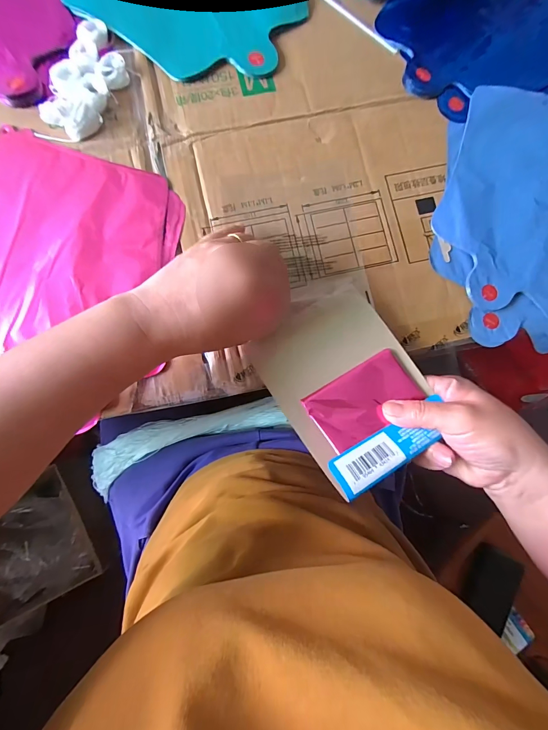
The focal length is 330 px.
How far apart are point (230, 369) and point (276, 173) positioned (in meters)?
0.192

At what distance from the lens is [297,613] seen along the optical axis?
17.6 centimetres

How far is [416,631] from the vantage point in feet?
0.541

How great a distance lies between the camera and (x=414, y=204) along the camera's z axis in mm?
314

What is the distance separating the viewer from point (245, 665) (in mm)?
150

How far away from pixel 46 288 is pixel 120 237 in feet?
0.255

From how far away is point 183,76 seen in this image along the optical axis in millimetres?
325

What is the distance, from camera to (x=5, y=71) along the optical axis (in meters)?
0.320

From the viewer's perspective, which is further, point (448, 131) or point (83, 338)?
point (448, 131)

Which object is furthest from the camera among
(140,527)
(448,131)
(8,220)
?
(140,527)

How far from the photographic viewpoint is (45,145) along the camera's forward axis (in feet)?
1.014

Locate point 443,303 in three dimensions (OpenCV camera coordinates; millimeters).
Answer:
(158, -57, 304)

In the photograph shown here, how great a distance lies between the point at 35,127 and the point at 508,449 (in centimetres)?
49.4

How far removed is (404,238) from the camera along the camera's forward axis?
30.9 centimetres

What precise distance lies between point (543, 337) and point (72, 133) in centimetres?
48.4

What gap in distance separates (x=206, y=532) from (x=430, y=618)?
0.193m

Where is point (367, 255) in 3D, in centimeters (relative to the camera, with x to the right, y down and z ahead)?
(8.7, -10.2, 30.5)

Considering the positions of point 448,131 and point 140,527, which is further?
point 140,527

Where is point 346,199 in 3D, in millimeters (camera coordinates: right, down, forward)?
(69, -157, 311)

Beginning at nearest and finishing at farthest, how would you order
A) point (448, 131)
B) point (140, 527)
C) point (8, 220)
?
1. point (8, 220)
2. point (448, 131)
3. point (140, 527)

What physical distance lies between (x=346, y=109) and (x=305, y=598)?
16.28 inches

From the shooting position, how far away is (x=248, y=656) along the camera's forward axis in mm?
152

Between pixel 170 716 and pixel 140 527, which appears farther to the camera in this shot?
pixel 140 527
